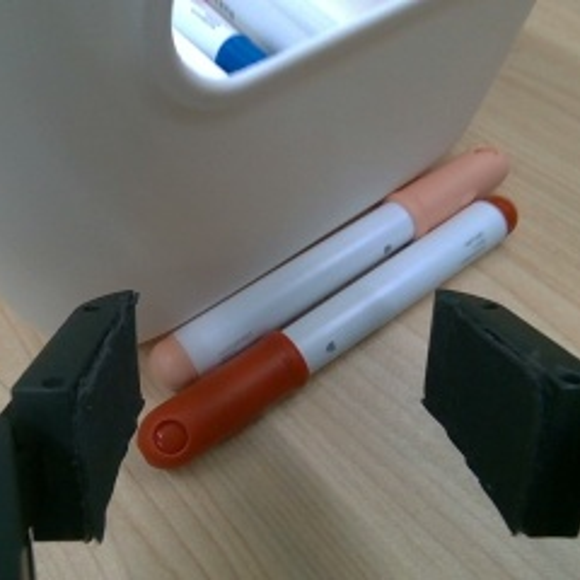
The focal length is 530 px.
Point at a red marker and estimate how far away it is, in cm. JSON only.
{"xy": [317, 354], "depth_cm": 14.0}
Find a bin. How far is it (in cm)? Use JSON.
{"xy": [30, 155], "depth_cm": 7.7}
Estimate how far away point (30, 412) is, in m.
0.07
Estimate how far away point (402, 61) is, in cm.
11.0
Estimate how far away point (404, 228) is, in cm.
16.0
